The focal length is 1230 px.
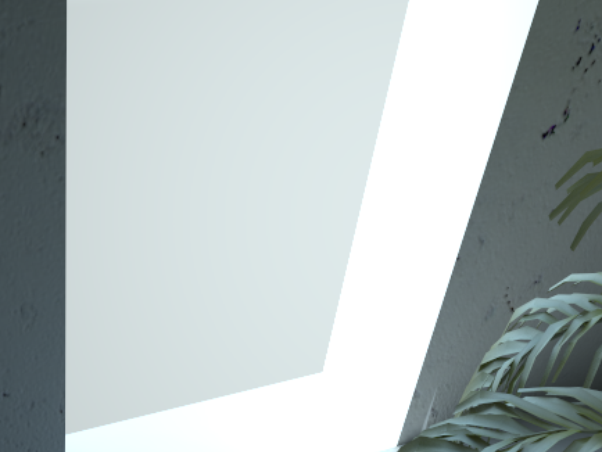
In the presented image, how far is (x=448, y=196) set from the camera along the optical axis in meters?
2.08

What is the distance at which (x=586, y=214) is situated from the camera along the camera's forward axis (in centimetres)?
215

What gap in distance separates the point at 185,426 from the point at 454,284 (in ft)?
2.48

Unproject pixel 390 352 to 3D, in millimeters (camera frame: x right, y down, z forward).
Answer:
(178, 251, 2428)

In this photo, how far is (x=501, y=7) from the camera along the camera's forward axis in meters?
1.81

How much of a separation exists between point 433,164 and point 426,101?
0.36 ft

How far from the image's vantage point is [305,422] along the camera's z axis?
8.52 ft

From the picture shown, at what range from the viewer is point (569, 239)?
2183mm

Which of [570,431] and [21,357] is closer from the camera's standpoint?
[570,431]

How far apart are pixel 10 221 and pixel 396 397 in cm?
103

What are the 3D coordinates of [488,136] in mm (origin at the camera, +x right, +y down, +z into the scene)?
(296, -141, 1916)

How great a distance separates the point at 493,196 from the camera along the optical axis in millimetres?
2006

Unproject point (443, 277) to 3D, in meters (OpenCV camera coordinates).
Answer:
(0.25, 0.09, 2.15)

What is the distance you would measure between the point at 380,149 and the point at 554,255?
15.0 inches

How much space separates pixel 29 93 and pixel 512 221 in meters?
0.90

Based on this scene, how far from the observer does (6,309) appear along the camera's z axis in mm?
1769

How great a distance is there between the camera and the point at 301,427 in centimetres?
257

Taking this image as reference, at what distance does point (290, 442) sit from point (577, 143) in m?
0.92

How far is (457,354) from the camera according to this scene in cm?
232
